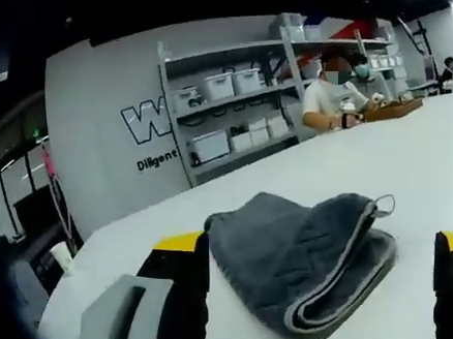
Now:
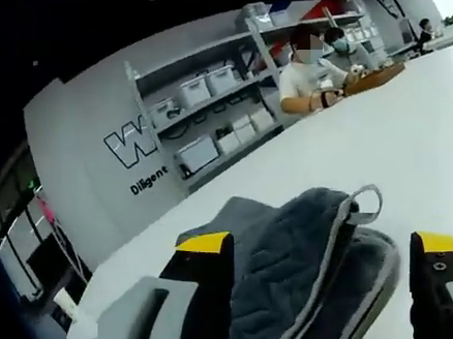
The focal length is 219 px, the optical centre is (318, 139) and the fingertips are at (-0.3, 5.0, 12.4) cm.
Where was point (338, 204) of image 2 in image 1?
[366, 204]
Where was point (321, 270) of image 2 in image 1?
[346, 247]
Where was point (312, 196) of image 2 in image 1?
[347, 198]
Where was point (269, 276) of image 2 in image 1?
[312, 246]
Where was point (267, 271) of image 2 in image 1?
[311, 243]
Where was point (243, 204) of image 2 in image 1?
[272, 199]
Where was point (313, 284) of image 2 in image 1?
[340, 256]
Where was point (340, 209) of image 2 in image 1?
[366, 208]
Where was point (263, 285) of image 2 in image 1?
[307, 253]
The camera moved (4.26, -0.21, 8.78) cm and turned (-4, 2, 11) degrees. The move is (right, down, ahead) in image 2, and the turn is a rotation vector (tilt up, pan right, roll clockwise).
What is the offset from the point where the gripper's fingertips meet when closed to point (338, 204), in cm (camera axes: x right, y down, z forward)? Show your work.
Same point in image 1: (366, 204)
Lens distortion: too large to triangulate
Depth ≈ 15.6 cm
Right of the camera ≈ 1.5 cm
Down from the camera ≈ 4.8 cm
From the fingertips = (right, down, depth) - fingertips = (1.5, 4.8, 15.6) - (-0.3, 5.0, 12.4) = (1.8, -0.2, 3.2) cm
Between the fingers? no
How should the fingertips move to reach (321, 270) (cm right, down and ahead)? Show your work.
Same point in image 1: (346, 247)
Lens distortion: too large to triangulate
Depth ≈ 13.9 cm
Right of the camera ≈ 0.2 cm
Down from the camera ≈ 9.5 cm
From the fingertips = (right, down, depth) - fingertips = (0.2, 9.5, 13.9) - (-0.3, 5.0, 12.4) = (0.5, 4.5, 1.5) cm
Between the fingers? no
